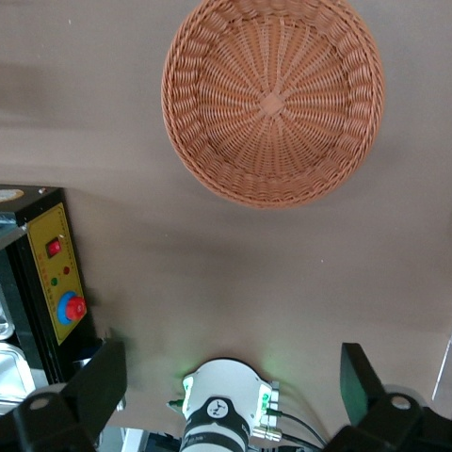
[request] How should the jaws travel relative to themselves to get to the basket near column 273, row 99, in metres?
[reply] right: 0.029 meters, up: 0.178 meters and forward: 0.391 meters
